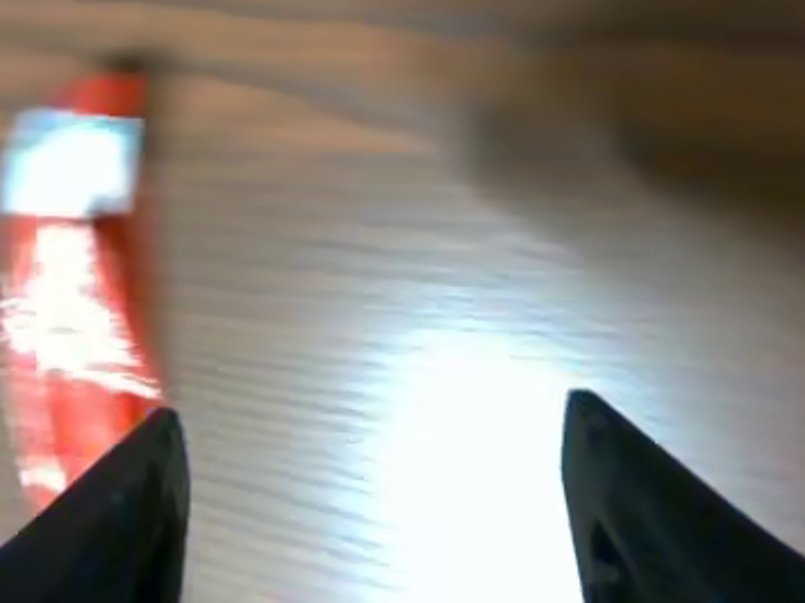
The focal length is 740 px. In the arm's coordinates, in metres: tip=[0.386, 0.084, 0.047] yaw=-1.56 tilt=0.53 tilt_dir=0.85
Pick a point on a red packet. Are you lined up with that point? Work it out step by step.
Red packet: pixel (83, 387)
Where the gripper would land: (473, 346)
Gap right in the picture ≈ -0.092 m
Gap up in the picture ≈ -0.019 m
Picture right, in the arm's axes = (cos(yaw), sin(yaw)) = (cos(-1.56), sin(-1.56)) = (0.011, -1.000)
Picture up, in the arm's axes = (-sin(yaw), cos(yaw)) = (1.000, 0.011)
Move = gap right · picture right + gap up · picture up = -0.092 · (0.011, -1.000) + (-0.019) · (1.000, 0.011) = (-0.020, 0.092) m
Goal = tip + move = (0.386, 0.084) + (-0.020, 0.092) = (0.366, 0.176) m
Length of the move = √((-0.020)² + 0.092²) = 0.094 m
Lined up (within 0.02 m)? 0.094 ≥ 0.02, so no
